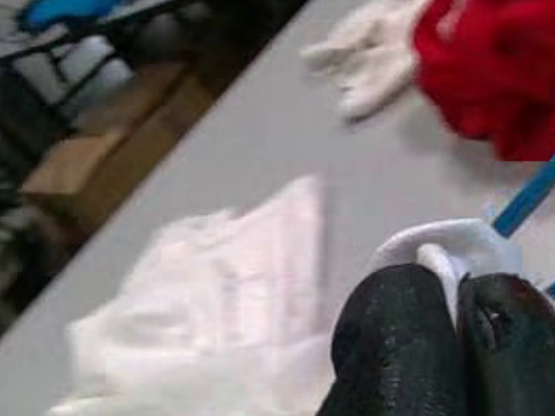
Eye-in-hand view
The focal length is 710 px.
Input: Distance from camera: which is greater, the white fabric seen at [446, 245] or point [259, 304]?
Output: Point [259, 304]
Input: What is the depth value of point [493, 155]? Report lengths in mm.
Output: 420 millimeters
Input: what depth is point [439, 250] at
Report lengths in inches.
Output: 3.8 inches
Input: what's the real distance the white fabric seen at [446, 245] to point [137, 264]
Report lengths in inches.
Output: 19.3 inches
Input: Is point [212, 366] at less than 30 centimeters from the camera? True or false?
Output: False
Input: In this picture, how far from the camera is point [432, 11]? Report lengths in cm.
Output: 44.2 centimeters
